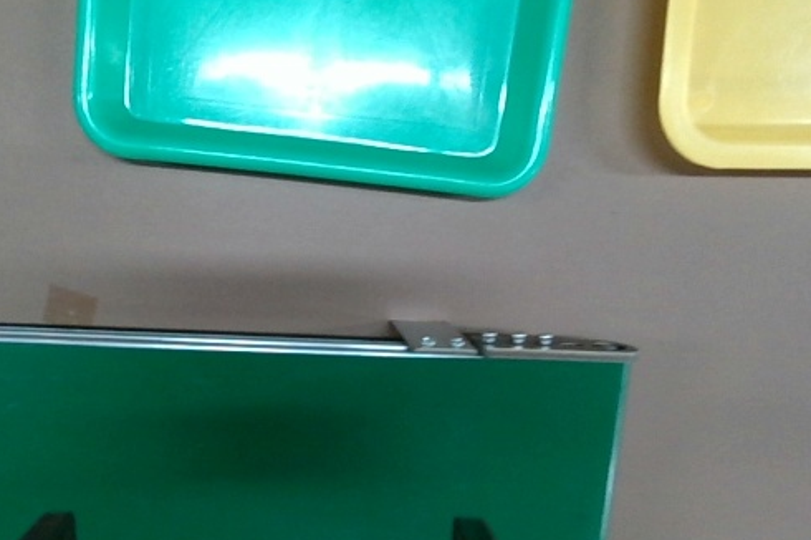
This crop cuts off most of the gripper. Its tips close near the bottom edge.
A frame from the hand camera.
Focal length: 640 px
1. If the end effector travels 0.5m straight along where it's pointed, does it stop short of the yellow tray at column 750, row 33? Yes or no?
no
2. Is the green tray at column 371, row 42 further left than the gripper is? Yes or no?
no
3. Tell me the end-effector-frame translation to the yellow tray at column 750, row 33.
right 0.254m / up 0.184m / forward 0.205m
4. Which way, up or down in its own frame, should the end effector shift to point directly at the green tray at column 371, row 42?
up
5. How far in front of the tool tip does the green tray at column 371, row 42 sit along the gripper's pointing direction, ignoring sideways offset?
around 0.210m
